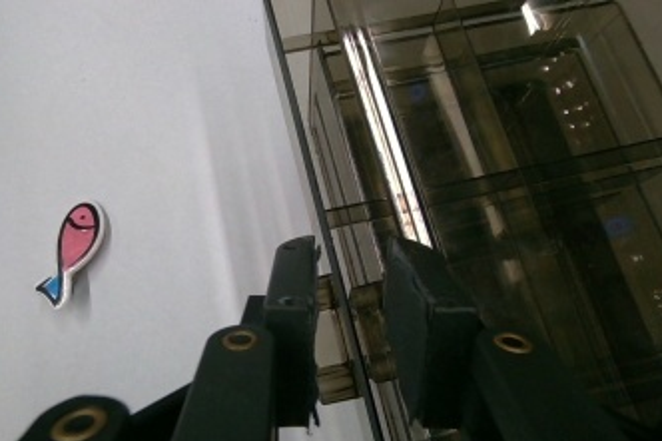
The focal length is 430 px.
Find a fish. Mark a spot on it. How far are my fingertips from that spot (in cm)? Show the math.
Where the fingertips would meet: pixel (342, 272), depth ≈ 11.2 cm
Fish: pixel (78, 240), depth ≈ 21.3 cm
Ahead = object depth − fingertip depth = 21.3 − 11.2 = 10.1 cm
Right of the fingertips ≈ -12.2 cm
Down from the fingertips ≈ -0.9 cm
Total distance = √(ahead² + right² + down²) = √(10.1² + (-12.2)² + (-0.9)²) = 15.9 cm
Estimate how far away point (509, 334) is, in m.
0.075
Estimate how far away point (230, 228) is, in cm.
22.1
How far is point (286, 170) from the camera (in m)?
0.230
